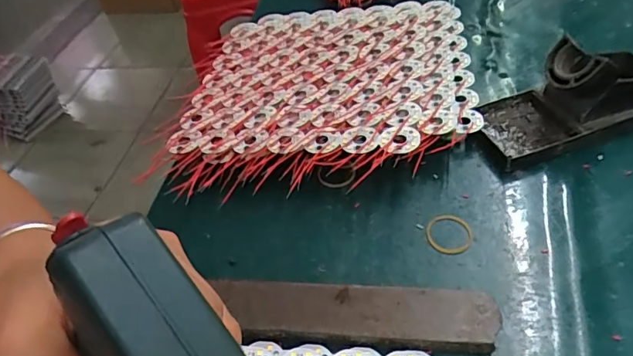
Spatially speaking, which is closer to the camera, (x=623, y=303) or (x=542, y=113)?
(x=623, y=303)

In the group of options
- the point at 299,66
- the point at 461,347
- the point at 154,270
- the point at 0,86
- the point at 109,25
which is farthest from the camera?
the point at 109,25

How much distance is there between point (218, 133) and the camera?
0.408 meters

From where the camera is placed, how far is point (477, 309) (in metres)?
0.287

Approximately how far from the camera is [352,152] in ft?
1.195

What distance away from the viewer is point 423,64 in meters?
0.430

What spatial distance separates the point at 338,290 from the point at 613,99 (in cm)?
26.3

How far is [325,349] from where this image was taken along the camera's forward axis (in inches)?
11.49

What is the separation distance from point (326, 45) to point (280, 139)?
0.136m

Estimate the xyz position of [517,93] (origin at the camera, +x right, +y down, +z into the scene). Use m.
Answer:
(0.179, -0.075, 0.422)

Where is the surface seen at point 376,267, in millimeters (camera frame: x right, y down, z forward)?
(42, 63, 333)

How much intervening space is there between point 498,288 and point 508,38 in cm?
29.9

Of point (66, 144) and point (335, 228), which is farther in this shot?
point (66, 144)

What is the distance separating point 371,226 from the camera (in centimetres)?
35.8

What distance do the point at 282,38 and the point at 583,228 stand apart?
0.330 m

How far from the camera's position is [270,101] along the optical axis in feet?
1.395

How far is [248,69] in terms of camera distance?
467 millimetres

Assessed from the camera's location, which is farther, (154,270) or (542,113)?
(542,113)

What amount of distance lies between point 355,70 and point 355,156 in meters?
0.111

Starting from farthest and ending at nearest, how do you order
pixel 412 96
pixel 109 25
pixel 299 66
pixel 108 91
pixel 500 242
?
pixel 109 25
pixel 108 91
pixel 299 66
pixel 412 96
pixel 500 242

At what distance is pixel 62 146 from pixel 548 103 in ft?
5.212

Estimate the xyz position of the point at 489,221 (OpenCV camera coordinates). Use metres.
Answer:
(0.127, 0.032, 0.348)

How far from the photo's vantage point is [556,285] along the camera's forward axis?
30.4cm
